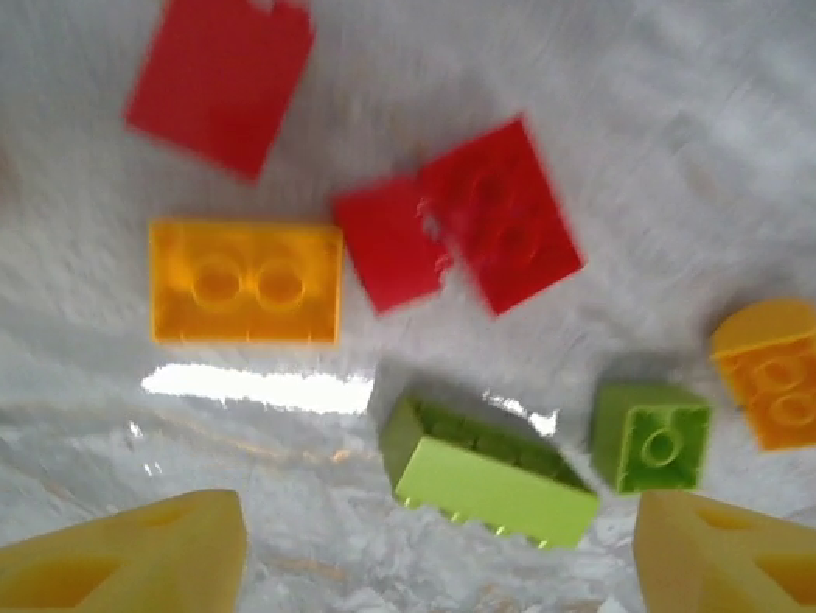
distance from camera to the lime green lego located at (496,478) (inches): 6.9
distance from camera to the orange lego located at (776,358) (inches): 7.8
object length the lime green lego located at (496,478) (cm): 6.9
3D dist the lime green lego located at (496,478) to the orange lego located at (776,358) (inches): 4.0
